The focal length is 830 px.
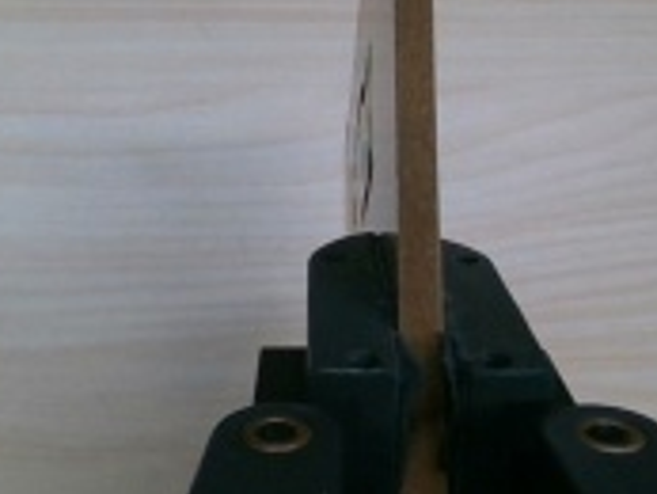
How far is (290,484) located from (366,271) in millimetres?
42

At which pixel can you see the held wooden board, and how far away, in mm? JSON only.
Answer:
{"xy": [400, 96], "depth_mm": 88}

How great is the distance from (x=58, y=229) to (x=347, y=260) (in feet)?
0.54

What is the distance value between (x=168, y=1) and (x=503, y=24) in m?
0.12

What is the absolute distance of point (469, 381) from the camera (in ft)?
0.26

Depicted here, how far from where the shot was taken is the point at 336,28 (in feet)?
0.98

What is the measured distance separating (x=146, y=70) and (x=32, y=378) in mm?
108

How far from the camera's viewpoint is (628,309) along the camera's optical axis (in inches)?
11.26

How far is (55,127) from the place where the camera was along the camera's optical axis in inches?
10.39

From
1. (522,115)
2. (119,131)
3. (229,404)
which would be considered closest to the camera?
(229,404)

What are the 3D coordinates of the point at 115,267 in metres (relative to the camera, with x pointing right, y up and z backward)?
(-0.065, -0.006, -0.253)

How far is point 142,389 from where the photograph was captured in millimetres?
242

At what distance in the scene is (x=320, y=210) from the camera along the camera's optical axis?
27.4 cm

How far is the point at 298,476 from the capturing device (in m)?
0.07

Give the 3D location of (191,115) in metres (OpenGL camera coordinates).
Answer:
(-0.046, 0.044, -0.276)

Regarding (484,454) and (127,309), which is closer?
(484,454)

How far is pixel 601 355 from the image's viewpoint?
278 mm

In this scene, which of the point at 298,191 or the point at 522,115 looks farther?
the point at 522,115
